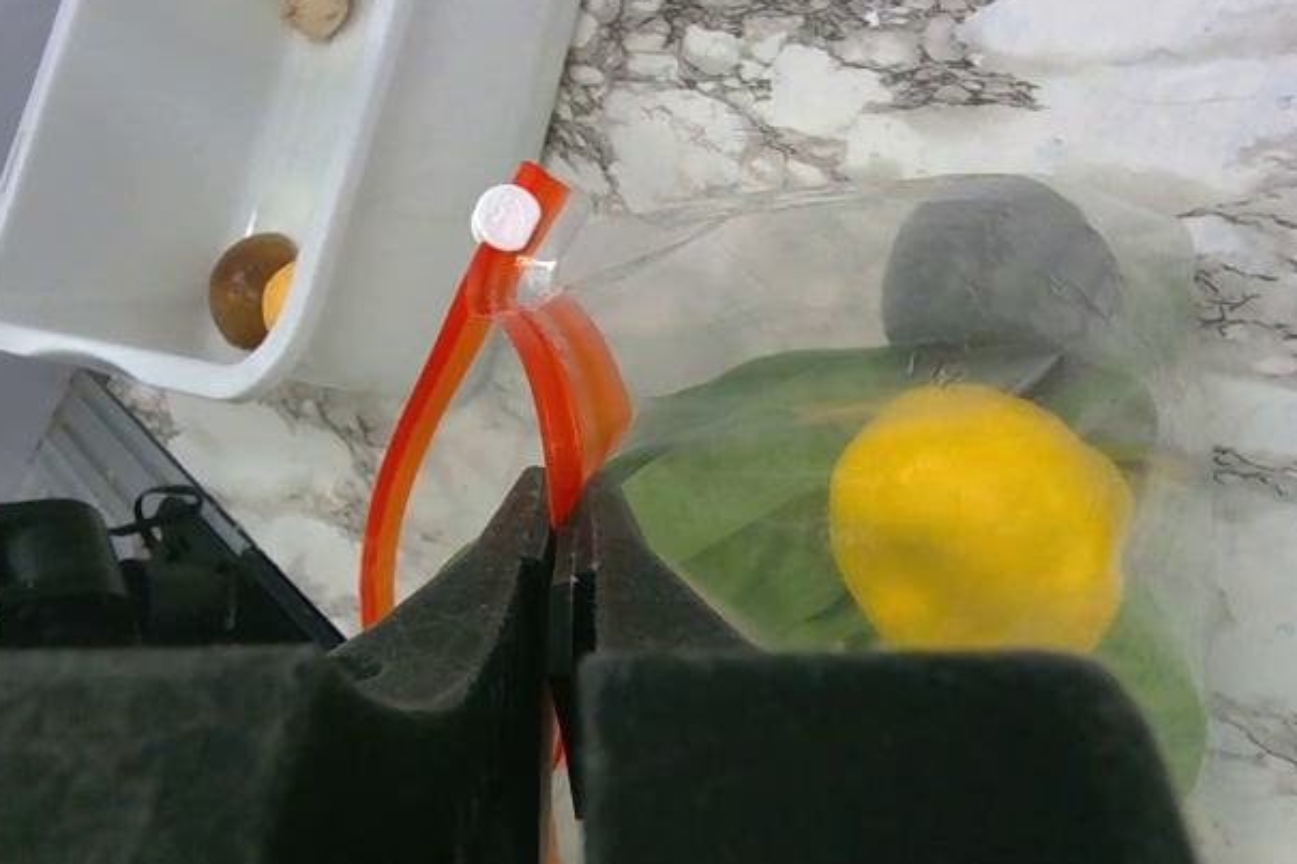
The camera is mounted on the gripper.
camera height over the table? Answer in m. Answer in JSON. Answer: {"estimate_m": 0.367}
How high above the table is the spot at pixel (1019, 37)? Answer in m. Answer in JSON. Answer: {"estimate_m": 0.000}
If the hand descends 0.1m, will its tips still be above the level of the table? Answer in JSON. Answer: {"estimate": true}
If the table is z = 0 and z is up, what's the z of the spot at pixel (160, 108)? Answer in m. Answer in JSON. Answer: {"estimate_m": 0.080}
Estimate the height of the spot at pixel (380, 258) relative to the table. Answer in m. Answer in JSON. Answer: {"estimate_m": 0.111}
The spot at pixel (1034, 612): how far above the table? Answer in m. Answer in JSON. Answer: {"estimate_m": 0.100}
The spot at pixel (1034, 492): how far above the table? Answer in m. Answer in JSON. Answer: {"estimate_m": 0.107}
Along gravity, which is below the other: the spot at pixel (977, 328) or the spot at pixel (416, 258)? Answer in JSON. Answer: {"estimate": "spot at pixel (977, 328)"}
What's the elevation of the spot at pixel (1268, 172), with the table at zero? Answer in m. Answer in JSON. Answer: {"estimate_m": 0.000}
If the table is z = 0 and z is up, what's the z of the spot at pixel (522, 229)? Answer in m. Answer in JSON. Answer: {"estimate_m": 0.210}
